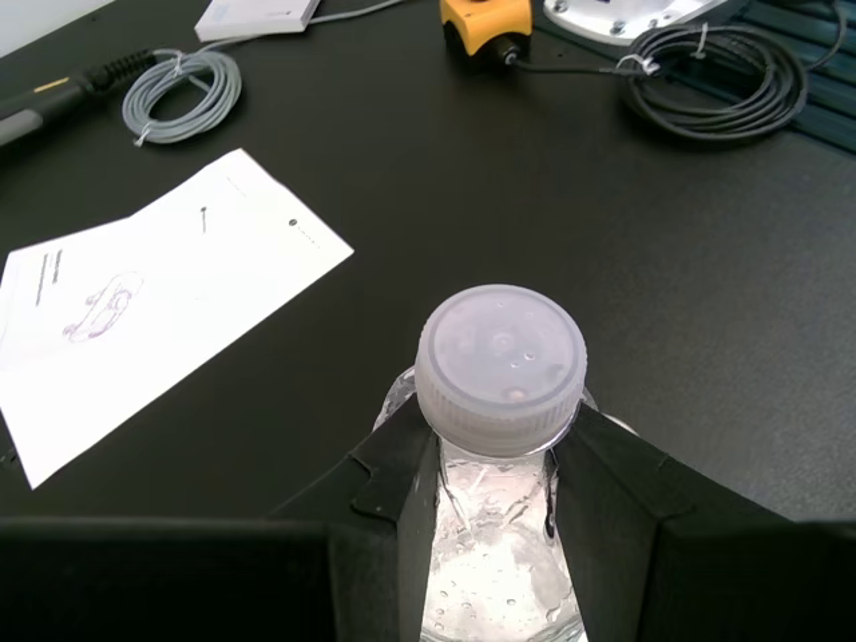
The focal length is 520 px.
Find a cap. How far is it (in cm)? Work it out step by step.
Pixel: (502, 351)
Edges: (484, 456), (515, 286)
Size in pixels = √((515 - 484)² + (456 - 286)²) = 173 px
Physical size ≈ 3.0 cm
Depth = focal length × physical size / size in pixels = 520 × 3.0 / 173 = 9.0 cm
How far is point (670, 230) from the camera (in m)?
0.416
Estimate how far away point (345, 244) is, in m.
0.454
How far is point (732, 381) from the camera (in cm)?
34.4
